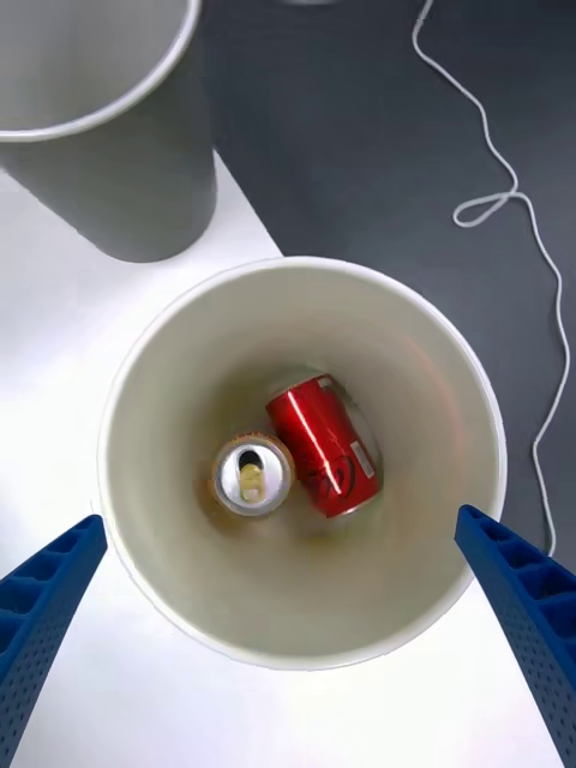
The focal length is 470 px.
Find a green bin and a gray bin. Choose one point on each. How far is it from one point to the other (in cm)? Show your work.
Green bin: pixel (155, 395), depth ≈ 28.5 cm
Gray bin: pixel (107, 155), depth ≈ 31.6 cm
Offset in the image plane ≈ 16.7 cm
Depth offset = 31.6 - 28.5 = 3.1 cm
Total distance = sqrt(offset in the image plane^2 + depth offset^2) = sqrt(16.7^2 + 3.1^2) = 17.0 cm
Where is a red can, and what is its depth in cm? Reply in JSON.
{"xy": [322, 447], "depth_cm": 40.3}
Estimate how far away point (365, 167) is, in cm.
135.6
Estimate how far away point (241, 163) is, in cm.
136.8
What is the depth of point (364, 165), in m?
1.357
